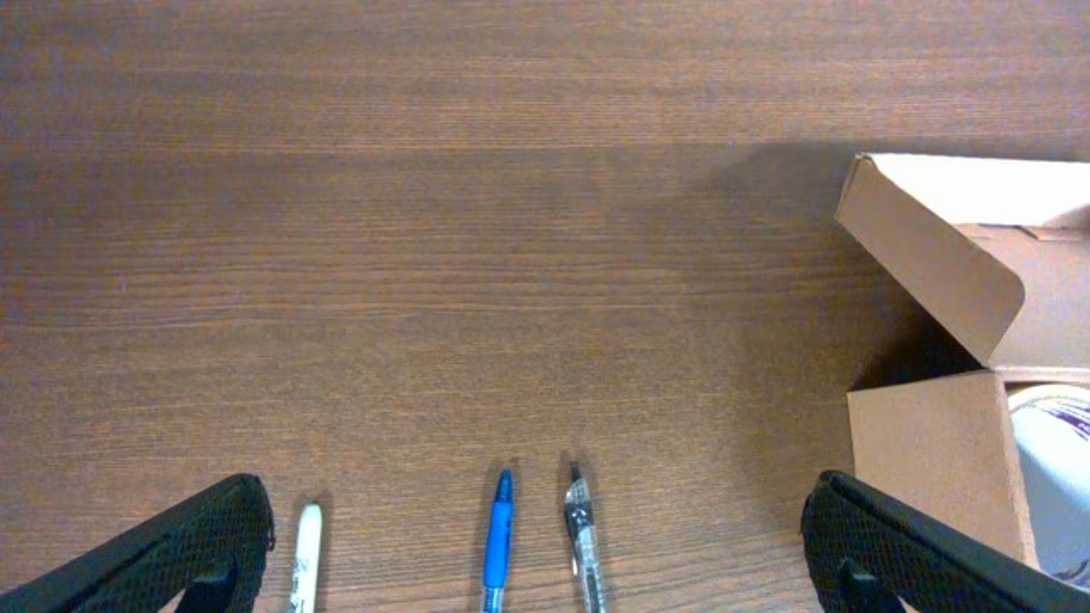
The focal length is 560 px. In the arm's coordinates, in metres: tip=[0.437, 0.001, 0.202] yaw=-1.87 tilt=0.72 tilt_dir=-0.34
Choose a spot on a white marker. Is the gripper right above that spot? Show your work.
White marker: at (304, 576)
Spot straight below the gripper: (531, 471)
Gap right in the picture ≈ -0.112 m
Gap up in the picture ≈ -0.050 m
Picture right, in the arm's axes = (cos(yaw), sin(yaw)) = (cos(-1.87), sin(-1.87)) = (-0.295, -0.956)
Picture up, in the arm's axes = (-sin(yaw), cos(yaw)) = (0.956, -0.295)
Move = gap right × picture right + gap up × picture up = -0.112 × (-0.295, -0.956) + (-0.050) × (0.956, -0.295) = (-0.015, 0.122) m
Goal = tip + move = (0.437, 0.001) + (-0.015, 0.122) = (0.422, 0.123) m
Distance to move = √((-0.015)² + 0.122²) = 0.123 m
Lined up (within 0.02 m)? 0.123 ≥ 0.02, so no
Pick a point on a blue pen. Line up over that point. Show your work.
Blue pen: at (498, 550)
Spot straight below the gripper: (531, 471)
Gap right in the picture ≈ -0.016 m
Gap up in the picture ≈ -0.039 m
Picture right, in the arm's axes = (cos(yaw), sin(yaw)) = (cos(-1.87), sin(-1.87)) = (-0.295, -0.956)
Picture up, in the arm's axes = (-sin(yaw), cos(yaw)) = (0.956, -0.295)
Move = gap right × picture right + gap up × picture up = -0.016 × (-0.295, -0.956) + (-0.039) × (0.956, -0.295) = (-0.033, 0.027) m
Goal = tip + move = (0.437, 0.001) + (-0.033, 0.027) = (0.404, 0.028) m
Distance to move = √((-0.033)² + 0.027²) = 0.043 m
Lined up to begin with (within 0.02 m)? 0.043 ≥ 0.02, so no
